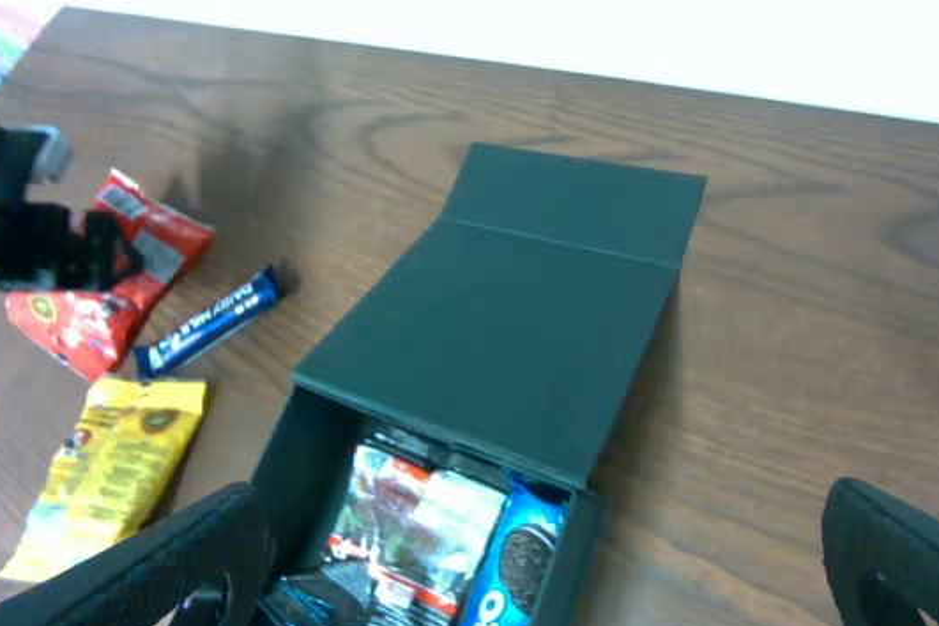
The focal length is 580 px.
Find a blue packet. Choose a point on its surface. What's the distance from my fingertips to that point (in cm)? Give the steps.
Where the fingertips would meet: pixel (534, 526), depth ≈ 9.5 cm
Blue packet: pixel (251, 299), depth ≈ 47.8 cm
Forward = object depth − fingertip depth = 47.8 − 9.5 = 38.3 cm
Right of the fingertips ≈ -23.7 cm
Down from the fingertips ≈ -4.8 cm
Distance = √(forward² + right² + down²) = √(38.3² + (-23.7)² + (-4.8)²) = 45.3 cm
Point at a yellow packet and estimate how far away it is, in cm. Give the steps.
Position in the image: (114, 462)
Edges: (55, 454), (153, 507)
Size in pixels = √((153 − 55)² + (507 − 454)²) = 111 px
Real size ≈ 8.6 cm
Distance from the camera = focal length × real size ÷ size in pixels = 580 × 8.6 ÷ 111 = 44.9 cm
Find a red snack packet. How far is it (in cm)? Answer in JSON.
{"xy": [83, 326], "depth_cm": 49.7}
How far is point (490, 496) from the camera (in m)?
0.368
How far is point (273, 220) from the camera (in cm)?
53.0
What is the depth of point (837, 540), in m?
0.089
